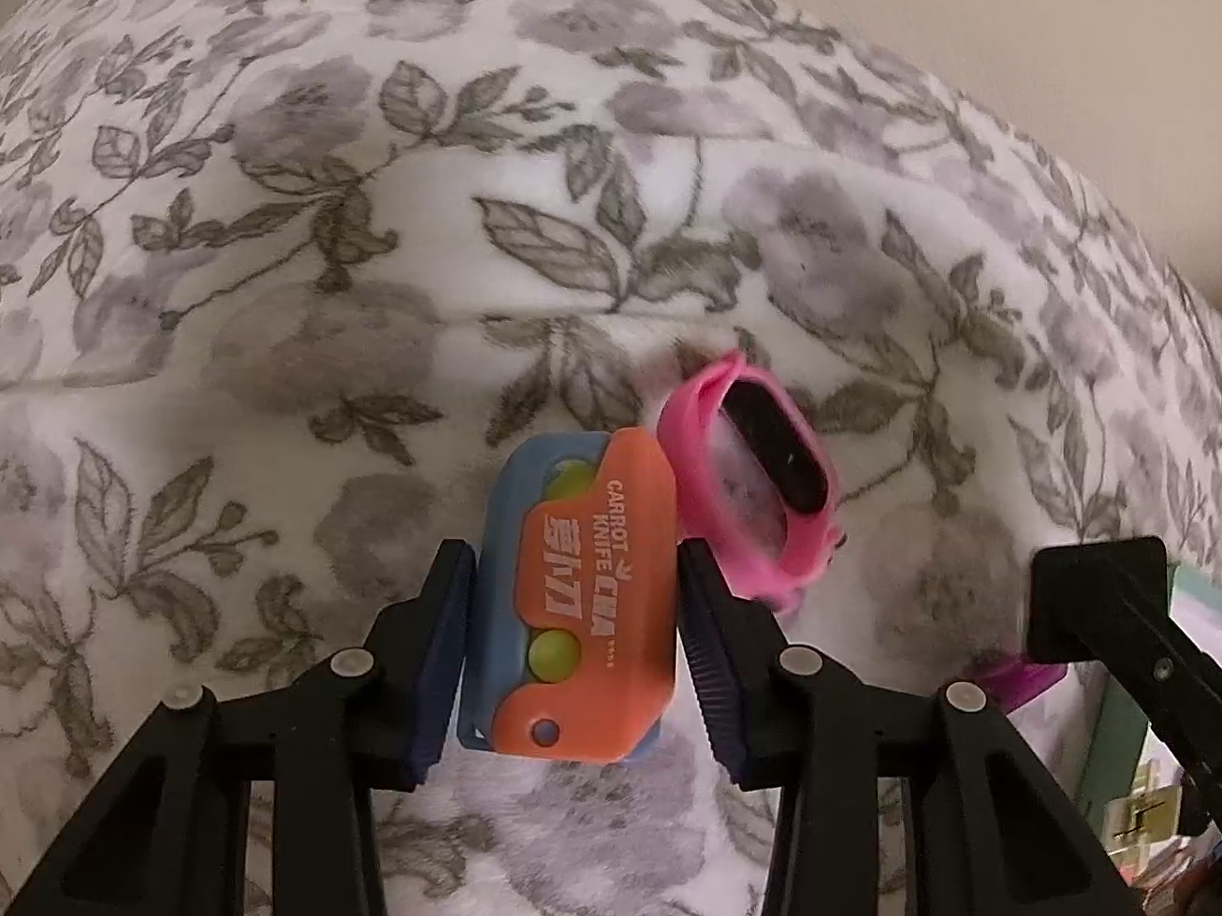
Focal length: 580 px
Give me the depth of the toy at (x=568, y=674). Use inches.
Roughly 3.8in.
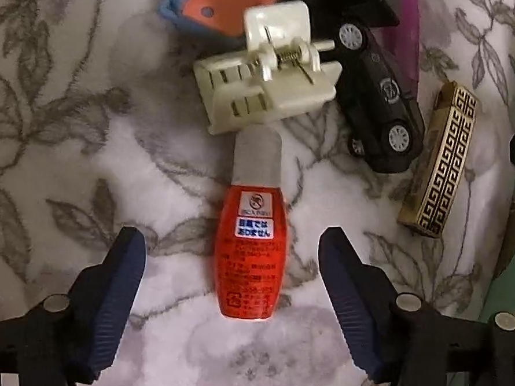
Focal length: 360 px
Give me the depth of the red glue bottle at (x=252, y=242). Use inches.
Roughly 5.0in.
